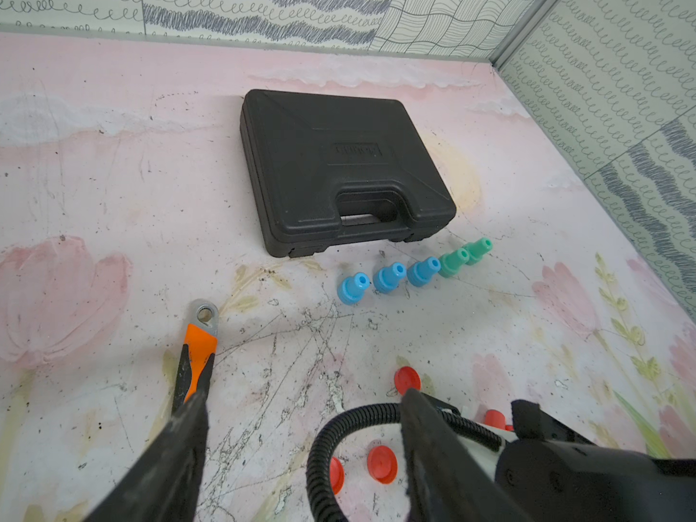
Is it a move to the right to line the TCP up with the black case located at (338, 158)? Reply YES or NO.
YES
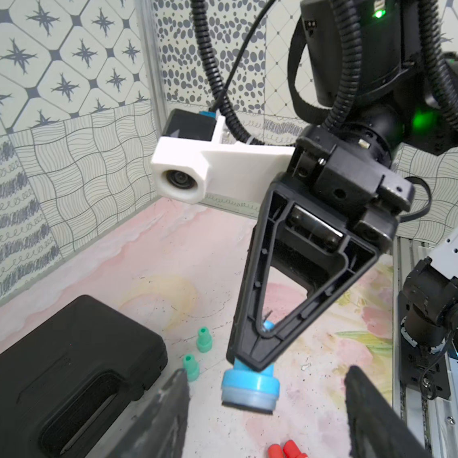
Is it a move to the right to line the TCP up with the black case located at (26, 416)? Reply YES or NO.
NO
